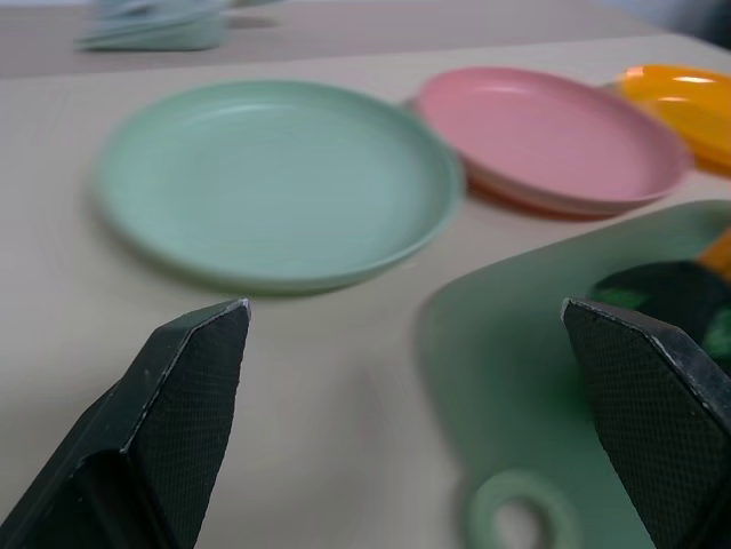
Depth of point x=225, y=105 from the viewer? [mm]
312 mm.
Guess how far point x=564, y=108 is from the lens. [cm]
38.9 cm.
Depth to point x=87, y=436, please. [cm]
5.8 cm.
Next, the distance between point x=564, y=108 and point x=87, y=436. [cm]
42.7 cm.
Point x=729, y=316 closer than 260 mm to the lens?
Yes.
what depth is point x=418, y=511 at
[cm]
14.5 cm.
